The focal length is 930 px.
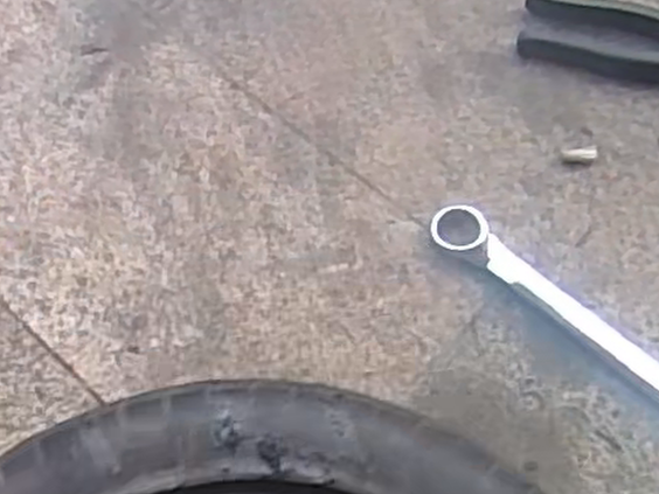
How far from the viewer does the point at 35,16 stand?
0.62m

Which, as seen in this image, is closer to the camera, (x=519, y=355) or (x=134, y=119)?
(x=519, y=355)

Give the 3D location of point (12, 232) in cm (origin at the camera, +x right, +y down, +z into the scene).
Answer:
(-18.5, -0.8, 53.7)

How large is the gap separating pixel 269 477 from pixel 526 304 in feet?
0.67

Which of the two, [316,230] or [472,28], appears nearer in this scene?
[316,230]

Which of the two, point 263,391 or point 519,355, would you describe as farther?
point 519,355

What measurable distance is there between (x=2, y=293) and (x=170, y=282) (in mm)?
94

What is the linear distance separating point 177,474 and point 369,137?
26.9cm

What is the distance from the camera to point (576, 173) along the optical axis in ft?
1.85

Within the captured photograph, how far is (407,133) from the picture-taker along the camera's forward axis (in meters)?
0.58

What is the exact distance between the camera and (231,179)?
1.830 feet

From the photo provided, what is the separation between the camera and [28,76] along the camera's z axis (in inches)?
23.24

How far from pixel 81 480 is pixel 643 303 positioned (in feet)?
1.05

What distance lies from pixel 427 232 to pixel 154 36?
0.739ft

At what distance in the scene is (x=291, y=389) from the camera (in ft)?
1.31

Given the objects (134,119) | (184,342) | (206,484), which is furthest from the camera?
(134,119)

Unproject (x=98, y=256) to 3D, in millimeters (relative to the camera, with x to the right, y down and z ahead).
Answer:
(-133, 5, 531)

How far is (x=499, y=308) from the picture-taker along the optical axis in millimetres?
518

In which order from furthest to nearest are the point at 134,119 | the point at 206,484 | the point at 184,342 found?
the point at 134,119 → the point at 184,342 → the point at 206,484

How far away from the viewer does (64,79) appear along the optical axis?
1.937 ft

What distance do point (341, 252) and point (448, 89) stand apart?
0.451ft

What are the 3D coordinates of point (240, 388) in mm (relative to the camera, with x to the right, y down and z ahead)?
(-39, 61, 398)

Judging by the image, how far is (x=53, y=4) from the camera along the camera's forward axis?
2.038 feet
